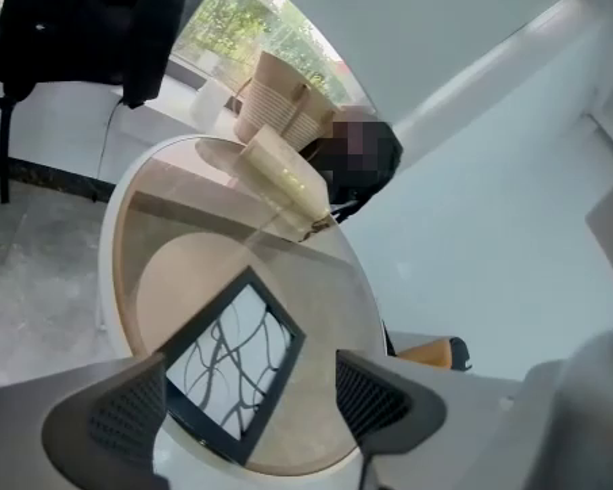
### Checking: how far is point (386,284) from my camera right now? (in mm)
Approximately 1880 mm

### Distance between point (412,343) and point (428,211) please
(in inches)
Approximately 42.8 in

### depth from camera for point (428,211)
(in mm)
Approximately 1325 mm

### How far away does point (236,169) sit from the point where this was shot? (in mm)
Approximately 382 mm

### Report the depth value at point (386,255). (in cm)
Approximately 176.9 cm

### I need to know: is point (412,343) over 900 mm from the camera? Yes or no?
Yes

